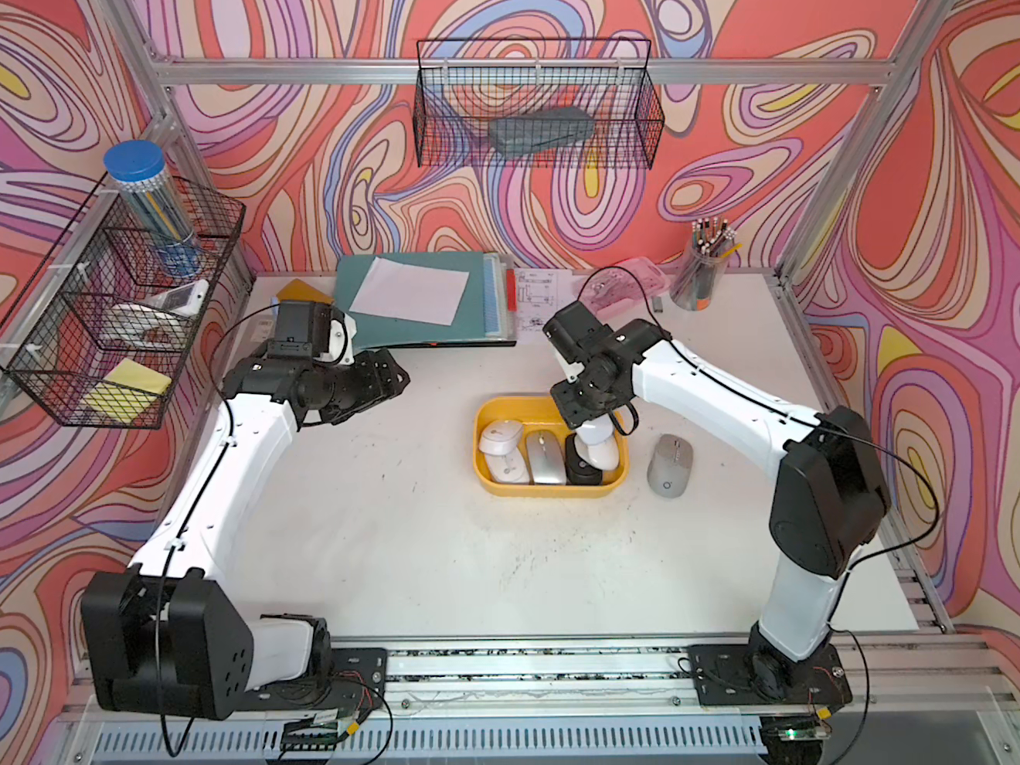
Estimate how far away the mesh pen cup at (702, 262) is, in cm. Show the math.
Endpoints: (687, 309), (717, 216)
Real size ≈ 19.3 cm
Size in pixels = sqrt((717 - 687)^2 + (309 - 216)^2) = 98 px
Focal length ≈ 570 px
Depth = focal length * real size / size in pixels = 570 * 19.3 / 98 = 112.3 cm
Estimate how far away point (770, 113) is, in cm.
100.0
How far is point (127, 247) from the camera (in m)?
0.751
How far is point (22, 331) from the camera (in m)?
0.649
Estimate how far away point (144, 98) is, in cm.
91.3
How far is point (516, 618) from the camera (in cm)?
80.9
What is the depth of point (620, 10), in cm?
87.2
